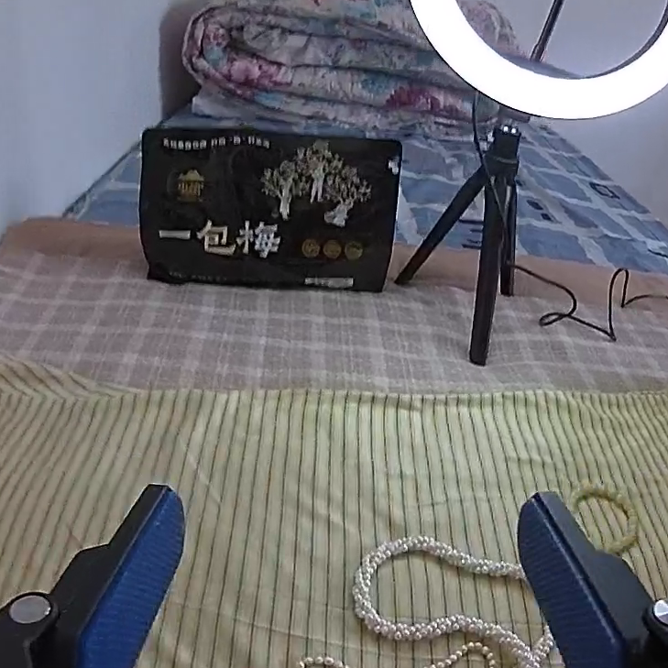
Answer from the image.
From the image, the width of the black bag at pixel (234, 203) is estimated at 14.1cm.
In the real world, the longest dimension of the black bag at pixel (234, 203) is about 23.4cm.
